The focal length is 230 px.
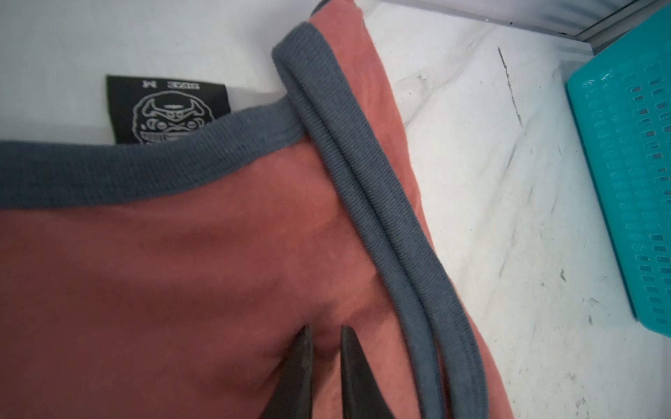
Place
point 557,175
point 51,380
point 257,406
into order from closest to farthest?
point 51,380 → point 257,406 → point 557,175

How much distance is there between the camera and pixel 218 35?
101mm

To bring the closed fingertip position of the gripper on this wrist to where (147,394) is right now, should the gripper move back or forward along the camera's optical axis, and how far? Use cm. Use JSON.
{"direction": "back", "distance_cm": 2.5}

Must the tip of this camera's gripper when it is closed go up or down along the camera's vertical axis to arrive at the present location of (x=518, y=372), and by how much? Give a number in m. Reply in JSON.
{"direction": "down", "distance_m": 0.054}

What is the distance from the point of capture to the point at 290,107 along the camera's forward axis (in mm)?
96

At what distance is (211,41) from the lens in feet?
0.326

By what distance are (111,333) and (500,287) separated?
20.6 centimetres

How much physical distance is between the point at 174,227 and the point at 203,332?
33 millimetres

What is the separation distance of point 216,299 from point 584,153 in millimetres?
389

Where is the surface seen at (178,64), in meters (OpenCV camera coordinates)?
(-0.060, -0.052, 0.092)

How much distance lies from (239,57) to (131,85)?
42 millimetres

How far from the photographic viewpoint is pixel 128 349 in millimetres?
69

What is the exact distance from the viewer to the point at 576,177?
0.249 m

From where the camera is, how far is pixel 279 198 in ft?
0.292

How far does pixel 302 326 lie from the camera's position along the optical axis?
0.300 feet

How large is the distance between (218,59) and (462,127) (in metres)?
0.160

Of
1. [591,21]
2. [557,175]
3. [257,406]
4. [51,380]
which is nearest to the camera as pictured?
[51,380]

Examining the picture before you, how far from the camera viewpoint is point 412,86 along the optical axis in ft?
0.500

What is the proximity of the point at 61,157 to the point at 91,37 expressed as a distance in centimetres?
4.5

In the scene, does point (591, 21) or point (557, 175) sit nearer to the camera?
point (557, 175)

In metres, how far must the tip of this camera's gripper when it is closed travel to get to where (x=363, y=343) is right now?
0.017

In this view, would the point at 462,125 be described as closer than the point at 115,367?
No

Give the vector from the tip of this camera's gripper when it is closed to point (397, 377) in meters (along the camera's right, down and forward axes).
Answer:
(0.031, 0.022, 0.013)

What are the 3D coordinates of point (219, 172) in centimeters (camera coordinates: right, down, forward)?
(-3.9, -1.1, 8.2)

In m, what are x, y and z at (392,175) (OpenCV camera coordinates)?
(0.026, -0.012, 0.100)

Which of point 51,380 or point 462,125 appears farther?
point 462,125

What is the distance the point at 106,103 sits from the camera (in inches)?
3.16
